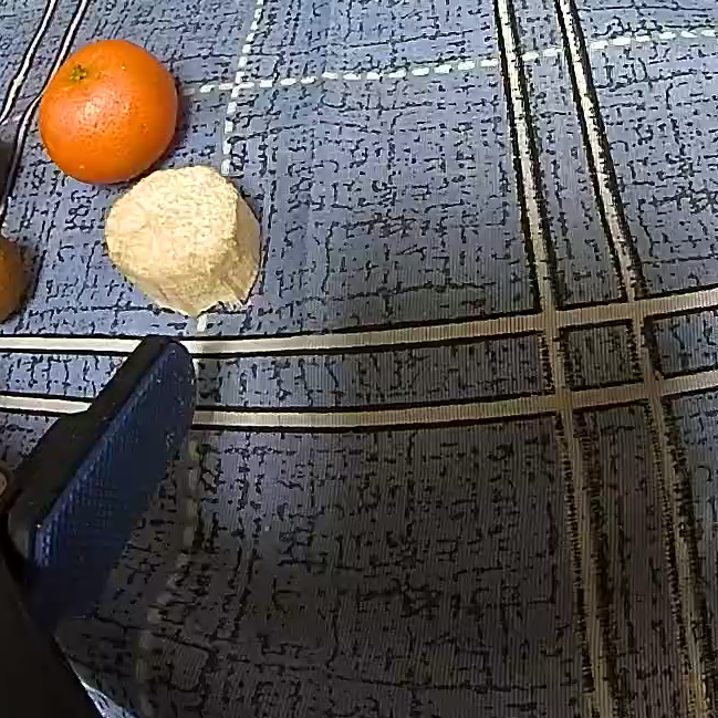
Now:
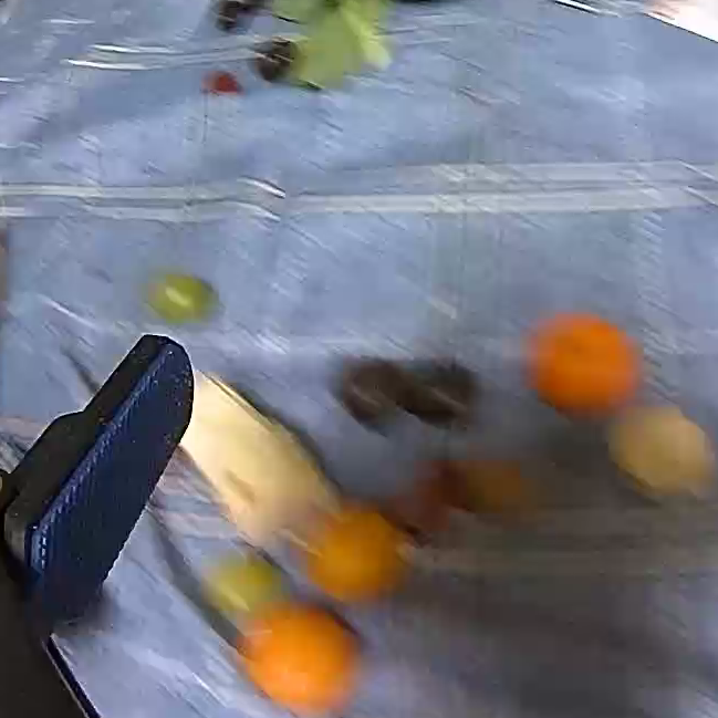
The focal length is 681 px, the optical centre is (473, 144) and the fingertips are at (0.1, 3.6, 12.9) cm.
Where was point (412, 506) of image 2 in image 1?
out of view
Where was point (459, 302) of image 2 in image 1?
[41, 73]
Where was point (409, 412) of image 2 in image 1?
out of view
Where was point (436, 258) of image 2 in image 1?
[38, 31]
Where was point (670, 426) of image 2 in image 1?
[187, 178]
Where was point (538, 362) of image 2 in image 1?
[43, 101]
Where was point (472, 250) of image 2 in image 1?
[76, 16]
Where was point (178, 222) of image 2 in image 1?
out of view
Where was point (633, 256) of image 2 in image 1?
out of view
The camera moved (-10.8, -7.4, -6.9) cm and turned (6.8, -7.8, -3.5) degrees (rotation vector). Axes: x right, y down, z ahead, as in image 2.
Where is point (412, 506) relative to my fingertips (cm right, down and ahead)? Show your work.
Same point in image 1: out of view, so can't triangulate
Estimated depth ≈ 20.0 cm
Right of the camera ≈ -2.0 cm
Down from the camera ≈ 11.8 cm
Offset = (right, down, depth) − fingertips = (-2.0, 11.8, 20.0) − (0.1, 3.6, 12.9) = (-2.1, 8.2, 7.1) cm
Is that point where the fingertips would close? no
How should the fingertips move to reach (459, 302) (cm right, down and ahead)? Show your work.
Same point in image 1: (41, 73)
Lens distortion: too large to triangulate
Estimated depth ≈ 27.2 cm
Right of the camera = (x − centre x) × depth / focal length = (459 − 473) × 27.2 / 681 = -0.6 cm
Down from the camera = (y − centre y) × depth / focal length = (302 − 144) × 27.2 / 681 = 6.3 cm
Offset = (right, down, depth) − fingertips = (-0.6, 6.3, 27.2) − (0.1, 3.6, 12.9) = (-0.7, 2.7, 14.3) cm
Is that point where the fingertips would close? no
